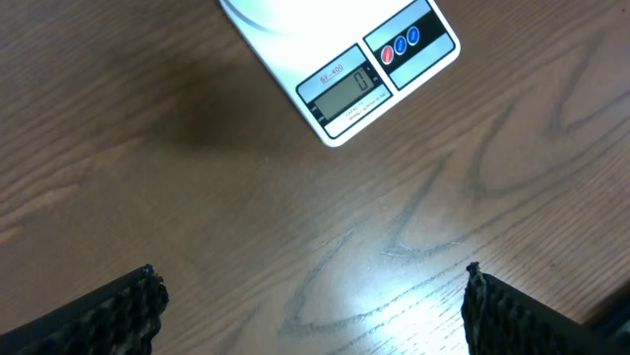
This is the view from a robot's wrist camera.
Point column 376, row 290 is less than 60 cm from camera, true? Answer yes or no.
Yes.
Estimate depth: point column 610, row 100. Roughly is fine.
30 cm.
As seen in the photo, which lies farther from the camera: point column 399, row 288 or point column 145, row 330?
Point column 399, row 288.
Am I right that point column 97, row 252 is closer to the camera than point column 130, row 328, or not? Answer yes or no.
No.
